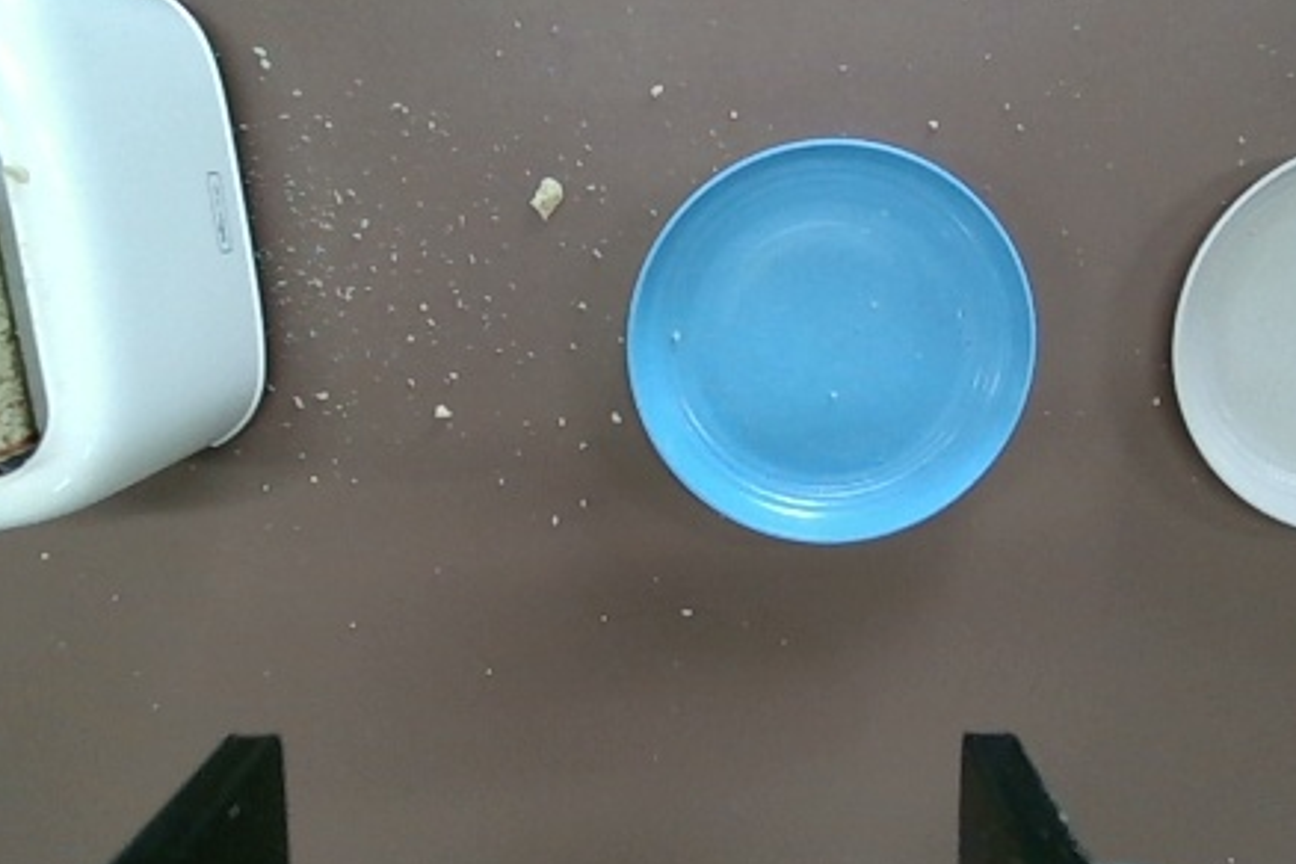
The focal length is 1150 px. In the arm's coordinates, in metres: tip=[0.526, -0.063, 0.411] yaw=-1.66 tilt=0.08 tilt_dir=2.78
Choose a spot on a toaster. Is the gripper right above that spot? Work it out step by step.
Toaster: at (99, 241)
Spot straight below the gripper: (696, 318)
Offset right in the image ≈ -0.222 m
Offset up in the image ≈ 0.053 m
Image right, in the arm's axes = (cos(yaw), sin(yaw)) = (cos(-1.66), sin(-1.66)) = (-0.089, -0.996)
Image up, in the arm's axes = (-sin(yaw), cos(yaw)) = (0.996, -0.089)
Move = offset right × image right + offset up × image up = -0.222 × (-0.089, -0.996) + 0.053 × (0.996, -0.089) = (0.073, 0.216) m
Goal = tip + move = (0.526, -0.063) + (0.073, 0.216) = (0.599, 0.153) m
Length of the move = √(0.073² + 0.216²) = 0.228 m
Lined up (within 0.02 m)? 0.228 ≥ 0.02, so no
